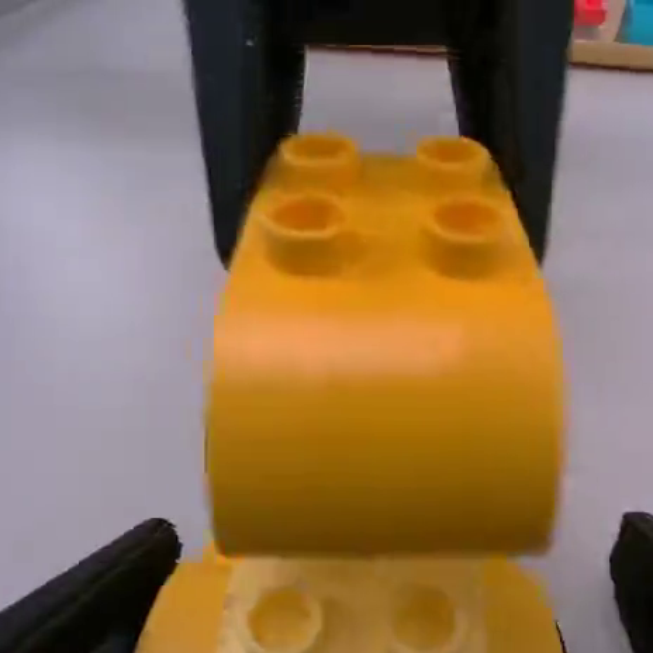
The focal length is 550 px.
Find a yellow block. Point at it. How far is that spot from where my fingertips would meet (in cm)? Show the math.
Where the fingertips would meet: at (399, 546), depth: about 9.5 cm
Yellow block: at (386, 411), depth: about 5.0 cm
Ahead = object depth - fingertip depth = 5.0 - 9.5 = -4.5 cm
Right of the fingertips: about -0.2 cm
Down from the fingertips: about -2.9 cm
Straight-line distance = sqrt(ahead^2 + right^2 + down^2) = sqrt((-4.5)^2 + (-0.2)^2 + (-2.9)^2) = 5.4 cm
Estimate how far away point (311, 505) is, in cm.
5.1
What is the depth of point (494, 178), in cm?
7.5
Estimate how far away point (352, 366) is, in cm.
5.0
